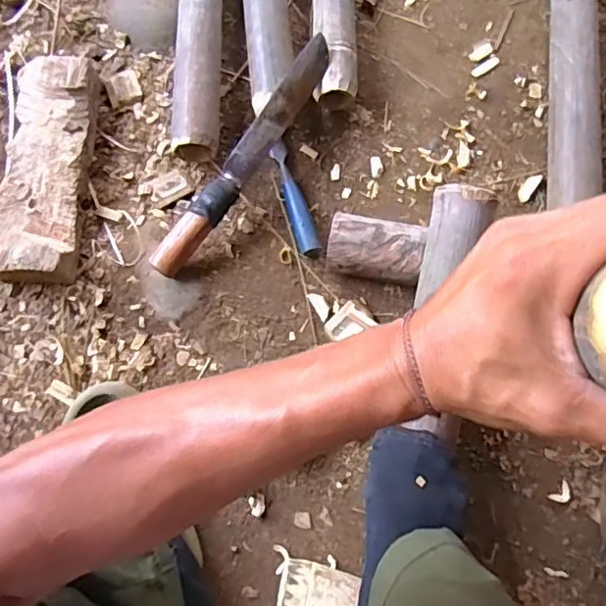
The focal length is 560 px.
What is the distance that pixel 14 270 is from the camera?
0.645m

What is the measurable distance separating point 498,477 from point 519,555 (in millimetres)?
81

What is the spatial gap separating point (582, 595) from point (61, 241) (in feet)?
2.309

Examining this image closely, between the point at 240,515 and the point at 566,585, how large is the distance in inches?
13.96

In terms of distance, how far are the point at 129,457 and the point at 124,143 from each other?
581 millimetres

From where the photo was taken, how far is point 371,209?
711mm

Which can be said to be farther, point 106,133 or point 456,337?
point 106,133

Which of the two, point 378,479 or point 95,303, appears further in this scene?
point 95,303

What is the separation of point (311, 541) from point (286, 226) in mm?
367

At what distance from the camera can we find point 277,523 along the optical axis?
2.131 ft

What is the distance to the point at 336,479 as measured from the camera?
0.655 meters

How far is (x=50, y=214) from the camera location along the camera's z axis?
676mm

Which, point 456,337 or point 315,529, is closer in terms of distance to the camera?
point 456,337

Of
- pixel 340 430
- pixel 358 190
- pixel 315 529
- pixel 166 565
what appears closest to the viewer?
pixel 340 430

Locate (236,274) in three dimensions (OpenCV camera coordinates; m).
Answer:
(-0.082, -0.039, 0.690)

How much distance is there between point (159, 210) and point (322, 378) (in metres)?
0.517

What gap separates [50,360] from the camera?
684 mm

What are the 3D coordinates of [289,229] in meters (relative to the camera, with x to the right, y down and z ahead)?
(-0.017, -0.095, 0.702)

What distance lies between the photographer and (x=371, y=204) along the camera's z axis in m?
0.711

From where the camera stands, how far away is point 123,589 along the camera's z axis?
0.487 m

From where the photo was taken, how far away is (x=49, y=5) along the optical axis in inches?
29.84

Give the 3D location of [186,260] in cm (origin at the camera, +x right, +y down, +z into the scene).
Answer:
(-13.7, -5.3, 65.9)

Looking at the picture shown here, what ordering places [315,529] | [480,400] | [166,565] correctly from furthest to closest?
[315,529] > [166,565] > [480,400]
